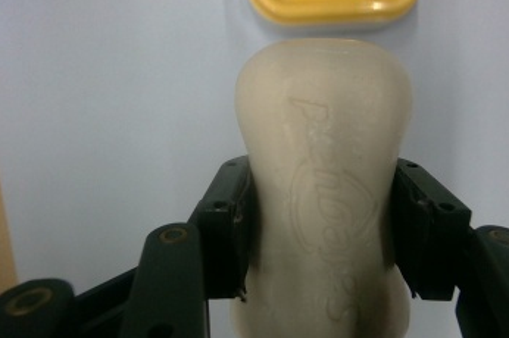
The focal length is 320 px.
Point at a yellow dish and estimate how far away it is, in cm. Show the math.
Position in the image: (290, 8)
Edges: (255, 8), (411, 8)
Span in the image = 411 - 255 = 156 px
Actual span ≈ 8.1 cm
Depth = focal length · actual span / span in the image = 320 · 8.1 / 156 = 16.6 cm
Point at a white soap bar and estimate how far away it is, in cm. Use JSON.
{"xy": [324, 99], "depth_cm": 6.8}
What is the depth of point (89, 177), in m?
0.20
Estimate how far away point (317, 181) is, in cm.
6.8
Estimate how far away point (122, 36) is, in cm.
18.8
